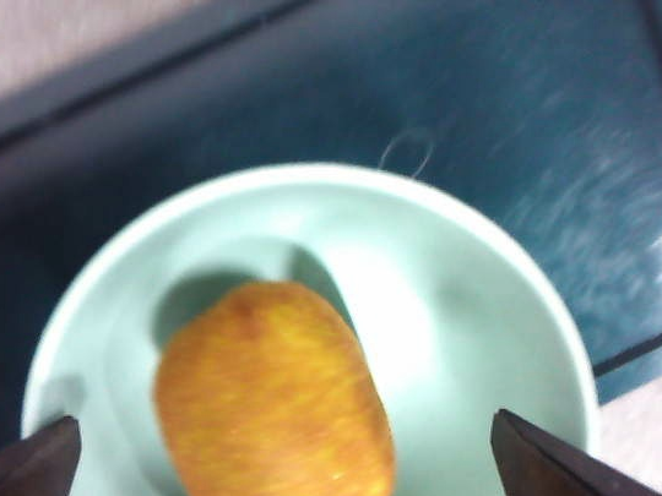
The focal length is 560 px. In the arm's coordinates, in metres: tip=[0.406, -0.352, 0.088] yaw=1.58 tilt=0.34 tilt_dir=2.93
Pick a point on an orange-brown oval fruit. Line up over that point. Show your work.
Orange-brown oval fruit: pixel (272, 417)
Spot straight below the gripper: (290, 418)
Error right in the image ≈ -0.004 m
Error up in the image ≈ 0.001 m
Image right, in the arm's axes = (cos(yaw), sin(yaw)) = (cos(1.58), sin(1.58)) = (-0.009, 1.000)
Image up, in the arm's axes = (-sin(yaw), cos(yaw)) = (-1.000, -0.009)
Move = error right × image right + error up × image up = -0.004 × (-0.009, 1.000) + 0.001 × (-1.000, -0.009) = (-0.001, -0.004) m
New position = tip + move = (0.406, -0.352) + (-0.001, -0.004) = (0.405, -0.356) m
Distance to move = √((-0.001)² + (-0.004)²) = 0.004 m
Lined up before moving (within 0.02 m)? 0.004 < 0.02, so yes
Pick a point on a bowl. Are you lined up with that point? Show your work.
Bowl: pixel (468, 336)
Spot straight below the gripper: (290, 418)
Error right in the image ≈ 0.056 m
Error up in the image ≈ 0.015 m
Image right, in the arm's axes = (cos(yaw), sin(yaw)) = (cos(1.58), sin(1.58)) = (-0.009, 1.000)
Image up, in the arm's axes = (-sin(yaw), cos(yaw)) = (-1.000, -0.009)
Move = error right × image right + error up × image up = 0.056 × (-0.009, 1.000) + 0.015 × (-1.000, -0.009) = (-0.016, 0.056) m
New position = tip + move = (0.406, -0.352) + (-0.016, 0.056) = (0.390, -0.296) m
Distance to move = √((-0.016)² + 0.056²) = 0.058 m
Lined up (within 0.02 m)? 0.058 ≥ 0.02, so no
